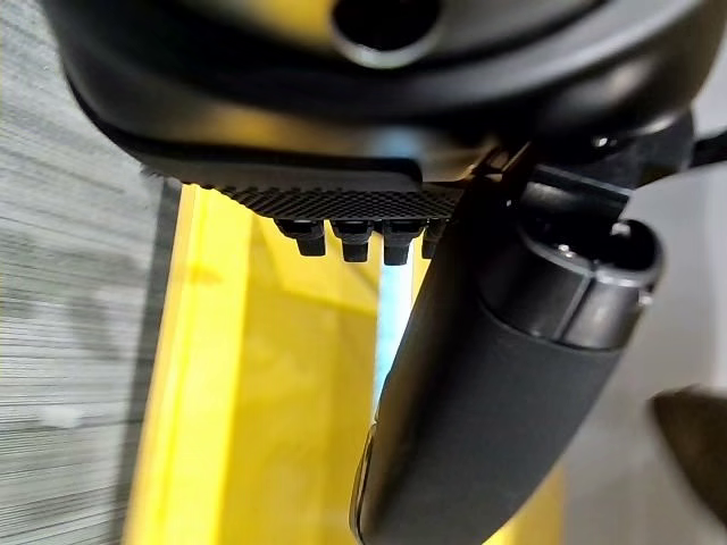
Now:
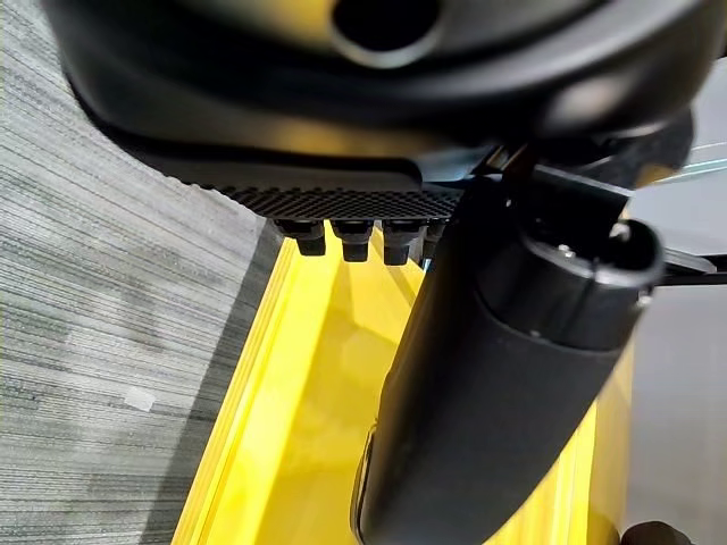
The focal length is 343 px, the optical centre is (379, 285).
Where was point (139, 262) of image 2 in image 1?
[17, 270]
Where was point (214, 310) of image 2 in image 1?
[123, 305]
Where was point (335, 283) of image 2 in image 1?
[252, 251]
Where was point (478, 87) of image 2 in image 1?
on the gripper
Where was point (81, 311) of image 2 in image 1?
out of view
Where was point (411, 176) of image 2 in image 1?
on the gripper
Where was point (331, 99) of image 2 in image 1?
on the gripper
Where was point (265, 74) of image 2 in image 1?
on the gripper
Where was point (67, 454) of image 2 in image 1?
out of view
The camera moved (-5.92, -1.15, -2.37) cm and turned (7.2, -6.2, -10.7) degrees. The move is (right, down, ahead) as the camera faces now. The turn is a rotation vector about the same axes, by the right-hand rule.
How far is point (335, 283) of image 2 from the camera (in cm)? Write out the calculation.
Match in image 1: (252, 251)
Lens distortion: small
With the camera's turn undone = (252, 251) rotated by (-7.2, 6.2, 10.7) degrees = (298, 276)
Shift in x = 298 - 335 = -37 px
Pixels from centre = 298 - 379 = -81 px
Depth = (focal length · move right - pixels from centre · move ahead) / shift = (343 · (-5.92) - (-81) · (-2.37)) / (-37) = (-2030.56 - 191.97) / (-37) = -2222.53 / (-37) = 60.1 cm
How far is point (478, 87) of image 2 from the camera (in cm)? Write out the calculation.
Match in image 1: it moves with the camera, so can't triangulate
Depth ≈ 4.9 cm
